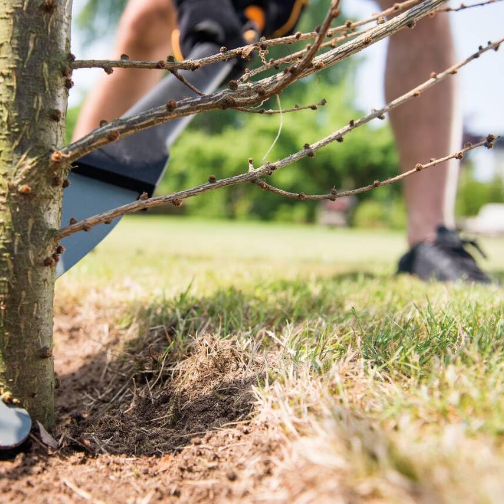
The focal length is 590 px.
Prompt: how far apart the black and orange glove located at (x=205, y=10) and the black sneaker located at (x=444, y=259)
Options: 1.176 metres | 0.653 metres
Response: 0.653 metres

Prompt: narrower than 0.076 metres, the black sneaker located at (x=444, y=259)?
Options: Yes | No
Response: No

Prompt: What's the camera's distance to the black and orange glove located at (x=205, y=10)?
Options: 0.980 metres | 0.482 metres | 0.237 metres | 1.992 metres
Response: 0.980 metres

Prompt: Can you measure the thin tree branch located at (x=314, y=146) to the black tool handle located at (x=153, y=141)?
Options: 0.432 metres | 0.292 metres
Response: 0.292 metres

